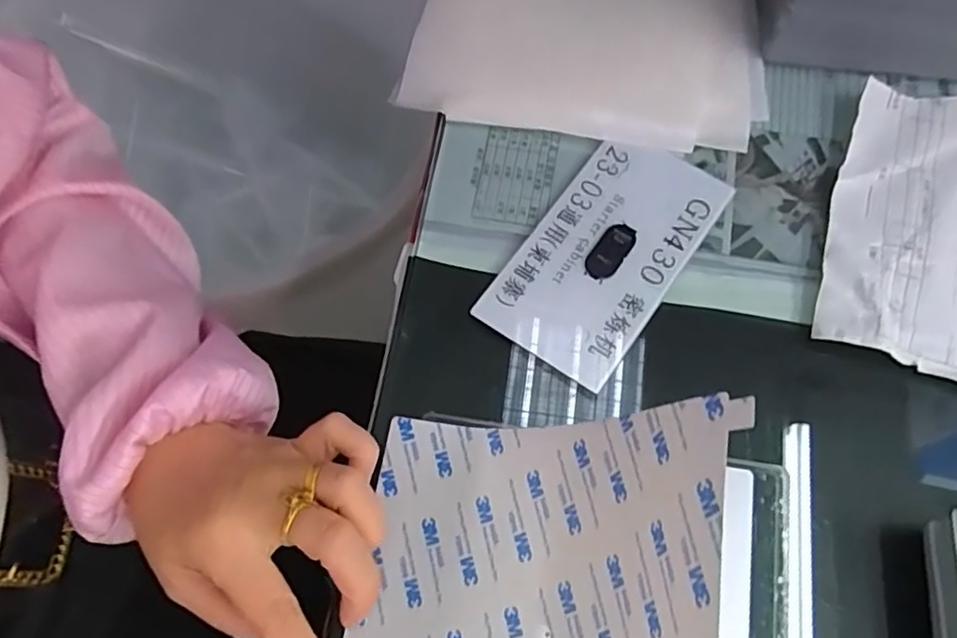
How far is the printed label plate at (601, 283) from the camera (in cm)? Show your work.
Edges: (678, 155), (538, 359)
Real span ~ 13.5 cm
Span in the image = sqrt((678 - 538)**2 + (359 - 155)**2) = 247 px
Focal length ~ 620 px
Depth = focal length * real span / span in the image = 620 * 13.5 / 247 = 33.9 cm
